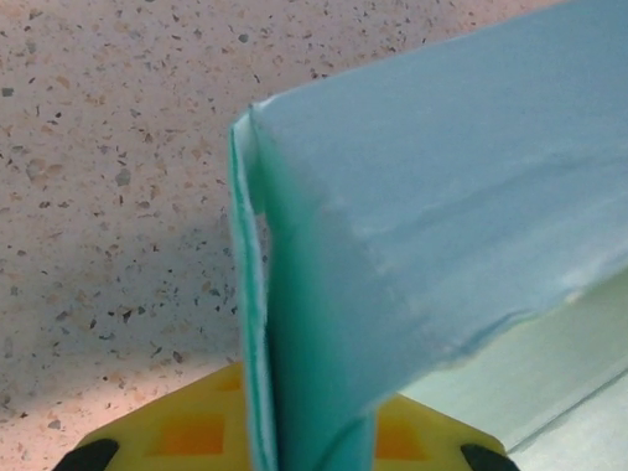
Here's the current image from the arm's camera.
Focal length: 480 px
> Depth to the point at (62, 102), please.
approximately 132 millimetres
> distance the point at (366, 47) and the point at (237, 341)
approximately 116 millimetres
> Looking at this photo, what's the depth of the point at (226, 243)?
approximately 148 millimetres
